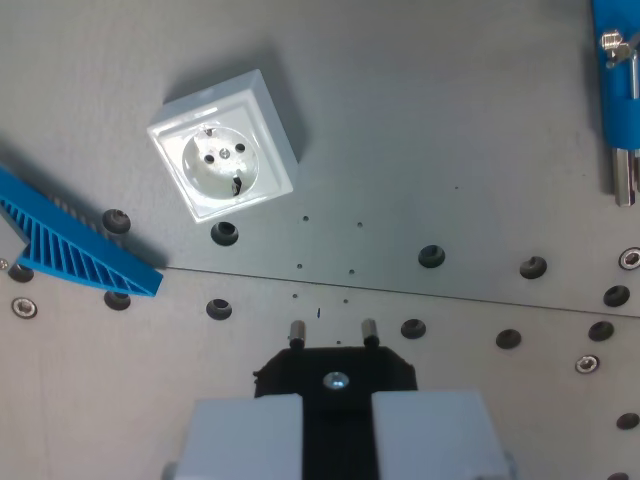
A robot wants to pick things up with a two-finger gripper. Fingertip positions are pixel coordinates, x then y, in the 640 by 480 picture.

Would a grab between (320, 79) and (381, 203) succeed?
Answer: No

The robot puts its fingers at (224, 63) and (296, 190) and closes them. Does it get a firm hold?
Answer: Yes

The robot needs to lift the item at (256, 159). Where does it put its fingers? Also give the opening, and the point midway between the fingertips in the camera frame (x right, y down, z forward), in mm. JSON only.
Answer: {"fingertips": [[163, 167], [296, 118]], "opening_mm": 84, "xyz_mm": [-55, -59, 350]}

